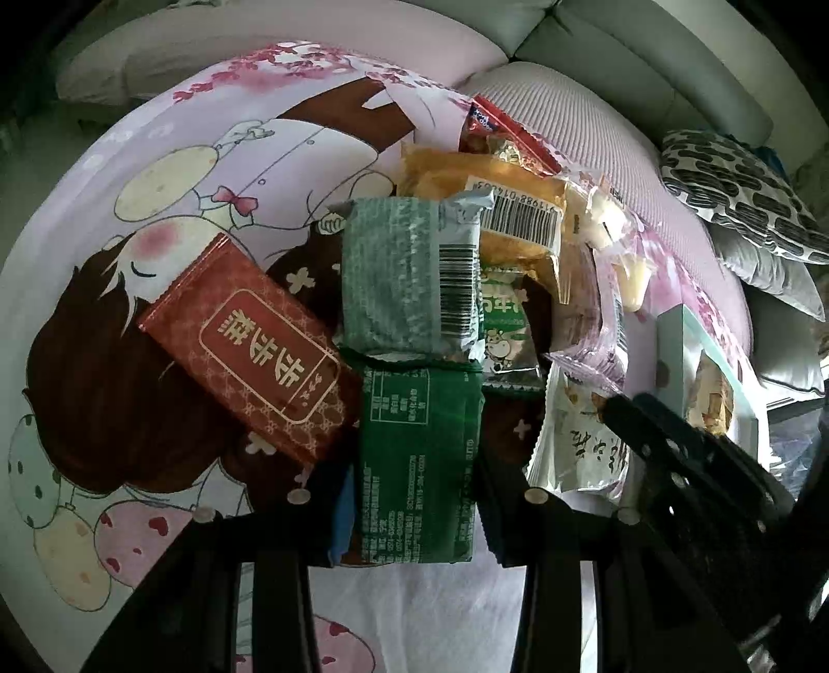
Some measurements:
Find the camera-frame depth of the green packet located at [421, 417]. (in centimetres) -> 9.9 cm
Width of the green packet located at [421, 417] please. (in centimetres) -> 3.6 cm
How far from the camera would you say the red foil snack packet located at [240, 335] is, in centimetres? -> 11.8 cm
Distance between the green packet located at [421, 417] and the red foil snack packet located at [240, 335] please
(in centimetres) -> 8.1 cm
